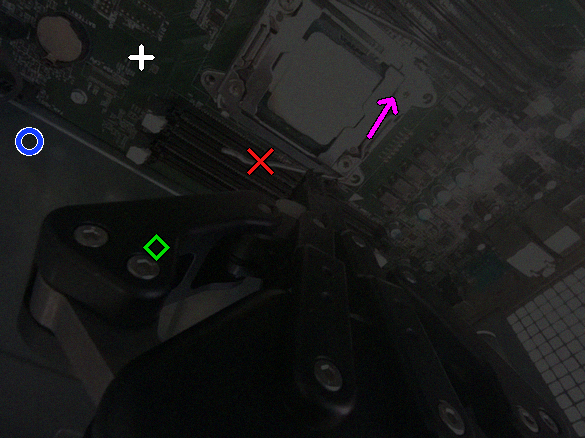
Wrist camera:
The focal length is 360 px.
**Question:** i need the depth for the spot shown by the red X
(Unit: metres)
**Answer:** Around 0.201 m.

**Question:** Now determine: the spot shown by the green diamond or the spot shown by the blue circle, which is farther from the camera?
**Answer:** The spot shown by the blue circle.

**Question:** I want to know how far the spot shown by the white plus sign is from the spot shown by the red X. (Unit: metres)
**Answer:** Around 0.078 m.

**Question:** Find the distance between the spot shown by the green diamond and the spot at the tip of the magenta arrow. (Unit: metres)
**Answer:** Around 0.146 m.

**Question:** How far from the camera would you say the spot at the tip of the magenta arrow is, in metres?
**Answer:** Around 0.180 m.

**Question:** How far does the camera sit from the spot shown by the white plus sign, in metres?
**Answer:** Around 0.175 m.

